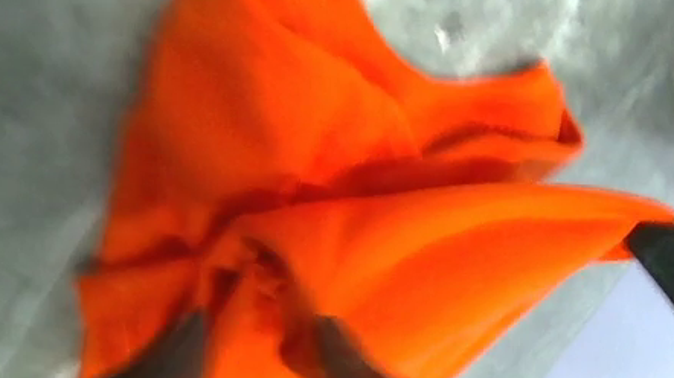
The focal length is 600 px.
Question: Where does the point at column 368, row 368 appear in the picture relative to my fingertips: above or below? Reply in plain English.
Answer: In the picture, the point at column 368, row 368 is below the fingertips.

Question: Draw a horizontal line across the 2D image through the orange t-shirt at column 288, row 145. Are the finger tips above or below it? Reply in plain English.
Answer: The finger tips appear below the orange t-shirt at column 288, row 145 in the 2D image.

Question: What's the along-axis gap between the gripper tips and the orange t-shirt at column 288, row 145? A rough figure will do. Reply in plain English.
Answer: The axial distance from the jaws to the orange t-shirt at column 288, row 145 is 0.05m.

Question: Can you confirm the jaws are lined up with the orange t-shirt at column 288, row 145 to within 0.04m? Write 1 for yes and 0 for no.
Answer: 1

